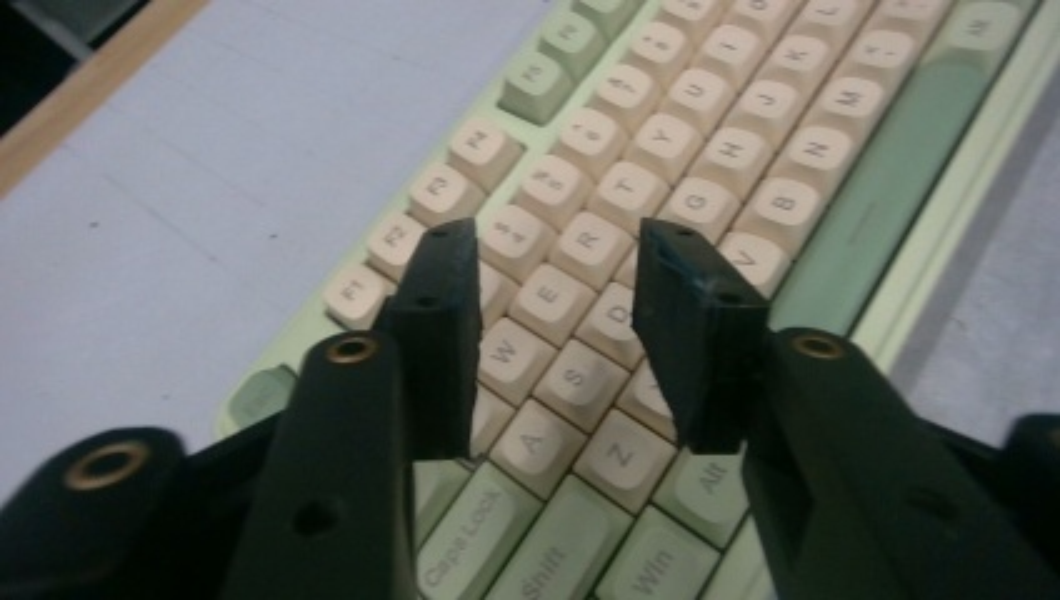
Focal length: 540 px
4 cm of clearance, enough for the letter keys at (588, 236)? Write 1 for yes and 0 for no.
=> 1
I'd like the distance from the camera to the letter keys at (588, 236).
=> Estimated at 5.7 in.
